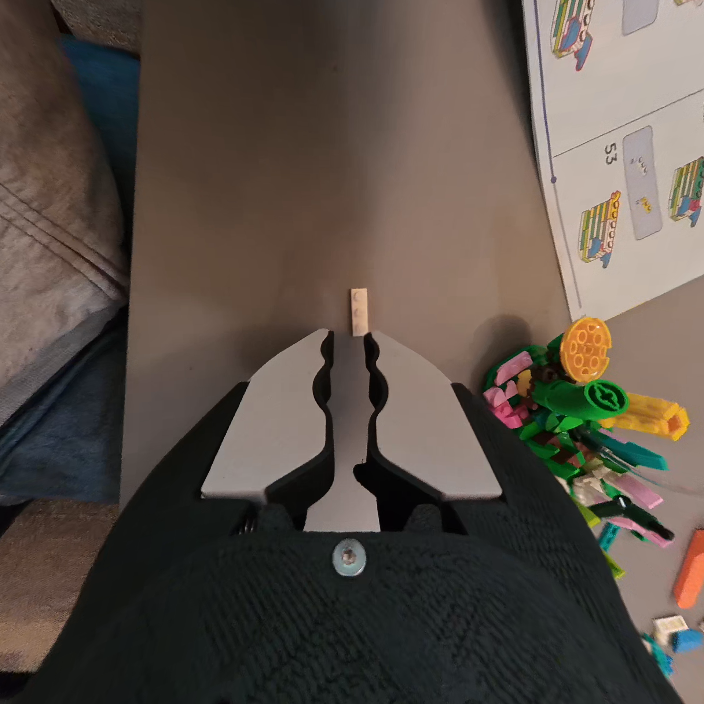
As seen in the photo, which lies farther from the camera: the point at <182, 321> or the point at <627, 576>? The point at <627, 576>.
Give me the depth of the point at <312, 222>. 5.6 inches.
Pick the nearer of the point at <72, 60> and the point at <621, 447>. The point at <621, 447>.
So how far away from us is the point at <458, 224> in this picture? 6.0 inches.
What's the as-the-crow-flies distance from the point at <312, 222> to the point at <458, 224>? 2.9 inches.
